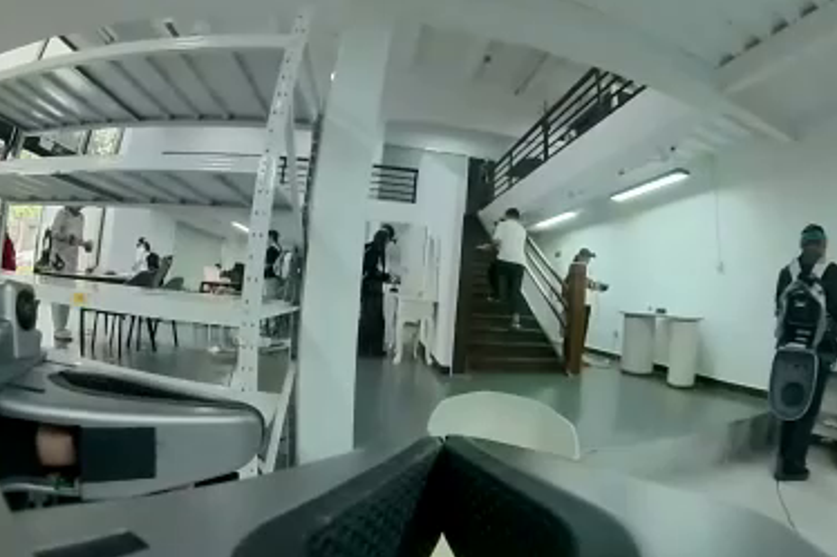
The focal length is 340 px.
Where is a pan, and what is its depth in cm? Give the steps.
Location: (504, 421)
Opposite edges: (434, 408), (576, 432)
Apparent span = √((576 - 434)² + (432 - 408)²) = 144 px
True span ≈ 30.9 cm
Distance = focal length · true span / apparent span = 340 · 30.9 / 144 = 73.0 cm
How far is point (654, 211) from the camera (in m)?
3.800
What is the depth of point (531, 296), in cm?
471.7
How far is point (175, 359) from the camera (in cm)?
279.7
